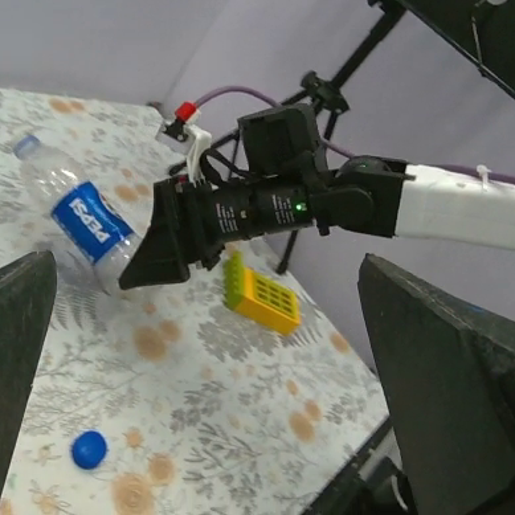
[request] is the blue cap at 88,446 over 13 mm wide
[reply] Yes.
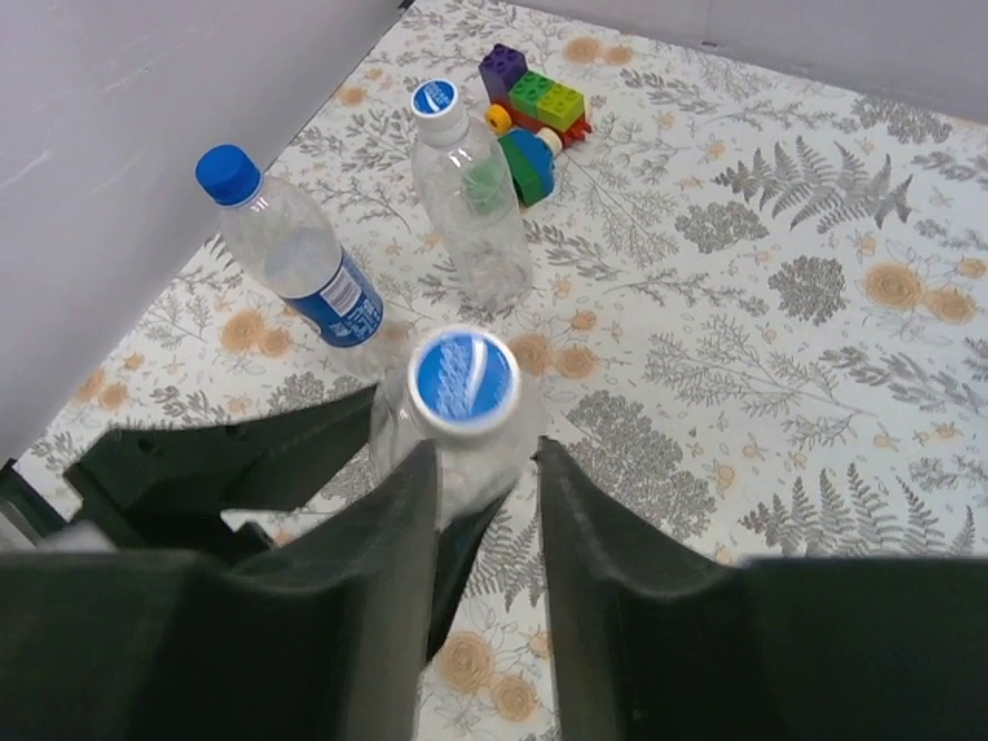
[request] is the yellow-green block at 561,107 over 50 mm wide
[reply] No.
